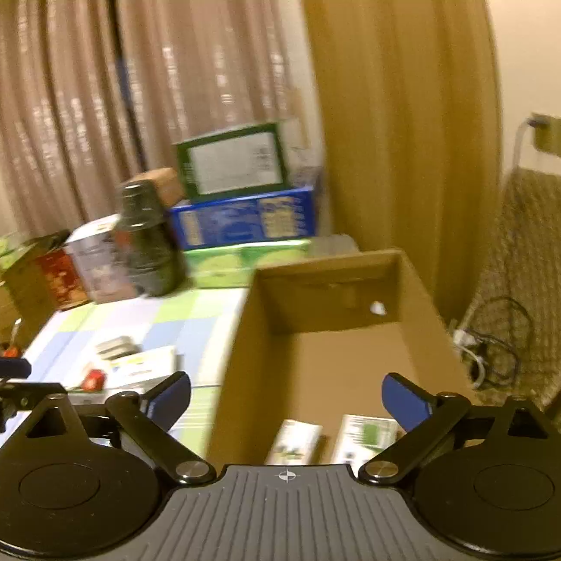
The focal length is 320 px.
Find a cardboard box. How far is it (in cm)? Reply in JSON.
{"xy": [312, 355], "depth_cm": 47.4}
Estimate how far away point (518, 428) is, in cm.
6.8
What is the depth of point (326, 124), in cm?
66.0
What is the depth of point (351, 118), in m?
0.651
